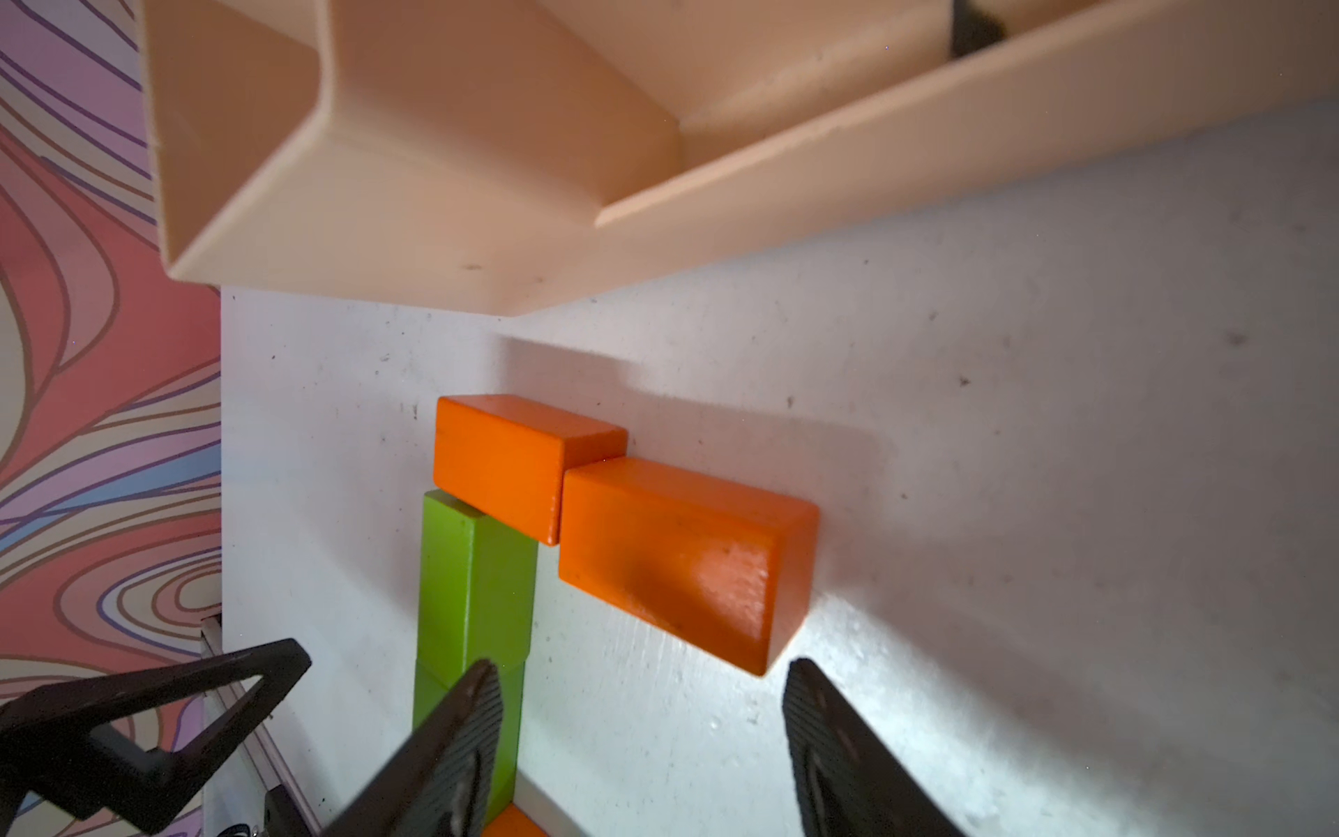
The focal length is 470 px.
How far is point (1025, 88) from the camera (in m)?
0.060
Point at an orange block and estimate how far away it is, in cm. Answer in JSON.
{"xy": [690, 547], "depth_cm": 10.5}
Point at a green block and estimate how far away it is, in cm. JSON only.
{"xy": [476, 579], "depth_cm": 15.7}
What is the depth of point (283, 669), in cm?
19.3
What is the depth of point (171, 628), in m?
0.457
